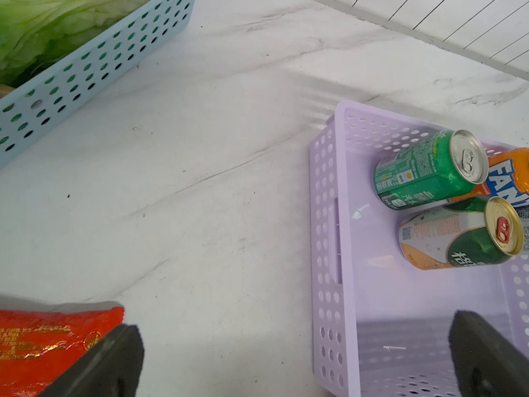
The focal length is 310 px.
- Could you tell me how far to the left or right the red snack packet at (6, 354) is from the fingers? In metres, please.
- It's 0.178 metres to the left.
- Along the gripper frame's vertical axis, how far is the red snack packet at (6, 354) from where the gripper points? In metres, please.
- Go 0.111 metres down.
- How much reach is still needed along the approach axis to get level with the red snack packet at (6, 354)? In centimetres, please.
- 6.5 centimetres from the fingertips.
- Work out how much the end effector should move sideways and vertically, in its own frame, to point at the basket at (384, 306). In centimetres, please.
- Go 12.0 centimetres to the right and 21.0 centimetres down.
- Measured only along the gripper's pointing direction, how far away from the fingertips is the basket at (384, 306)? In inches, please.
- 7.1 inches along the approach axis.
